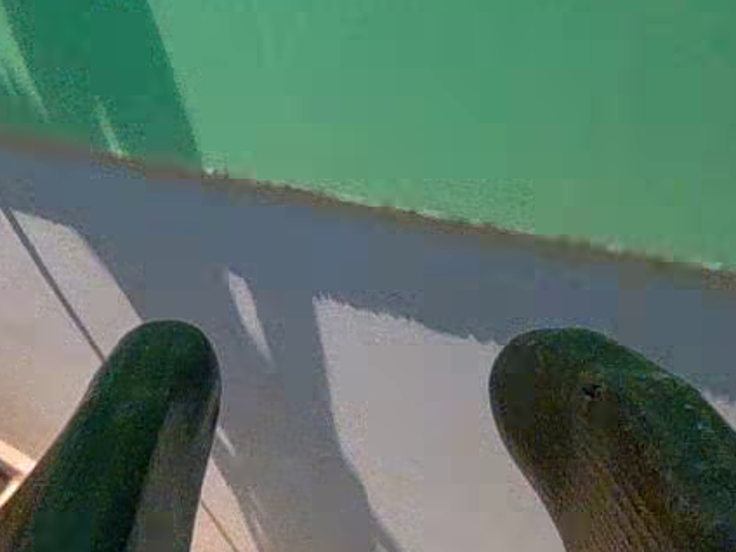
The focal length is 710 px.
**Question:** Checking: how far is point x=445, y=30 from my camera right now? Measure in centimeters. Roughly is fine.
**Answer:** 11 cm

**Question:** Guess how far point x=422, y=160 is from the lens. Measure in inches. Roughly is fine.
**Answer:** 5 in

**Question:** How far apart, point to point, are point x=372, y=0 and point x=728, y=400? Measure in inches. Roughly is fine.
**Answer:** 4 in

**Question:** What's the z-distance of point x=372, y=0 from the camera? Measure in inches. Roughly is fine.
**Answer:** 5 in

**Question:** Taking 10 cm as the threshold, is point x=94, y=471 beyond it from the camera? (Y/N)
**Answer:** N

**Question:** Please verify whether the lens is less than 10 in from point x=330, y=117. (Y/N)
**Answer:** Y

